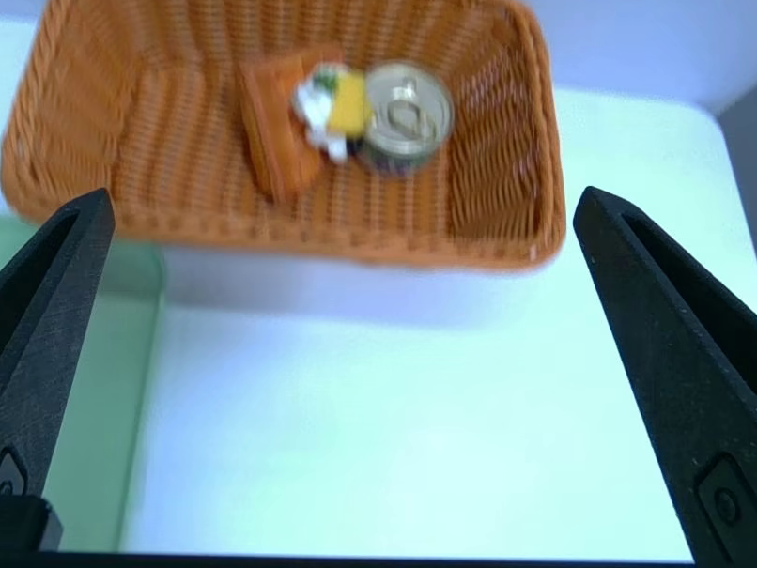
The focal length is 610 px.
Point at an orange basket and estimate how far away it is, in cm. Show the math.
Pixel: (78, 136)
Opposite edges: (23, 73), (559, 145)
Apparent size = sqrt((559 - 23)^2 + (145 - 73)^2) = 541 px
Real size ≈ 29.9 cm
Distance from the camera = focal length * real size / apparent size = 610 * 29.9 / 541 = 33.7 cm
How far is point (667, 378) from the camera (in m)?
0.09
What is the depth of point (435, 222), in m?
0.41
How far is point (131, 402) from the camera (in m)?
0.34
